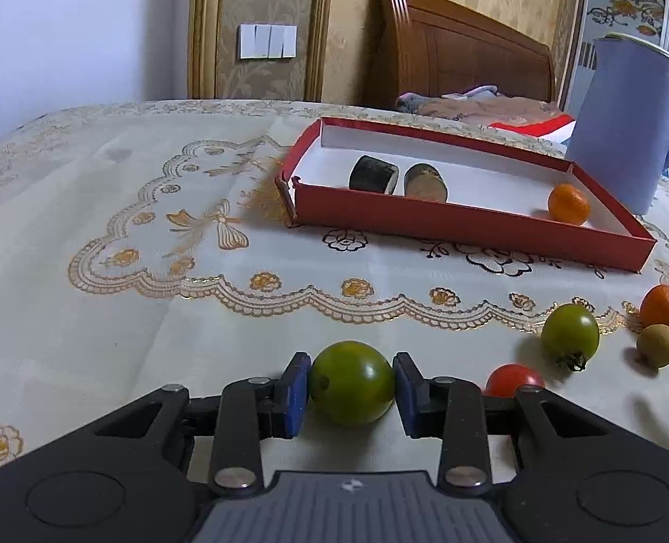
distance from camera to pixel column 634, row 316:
232 millimetres.
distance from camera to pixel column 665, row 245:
344 millimetres.
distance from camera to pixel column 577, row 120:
454 millimetres.
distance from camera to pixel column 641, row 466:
50 millimetres.
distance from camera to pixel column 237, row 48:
843 millimetres.
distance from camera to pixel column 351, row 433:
151 millimetres.
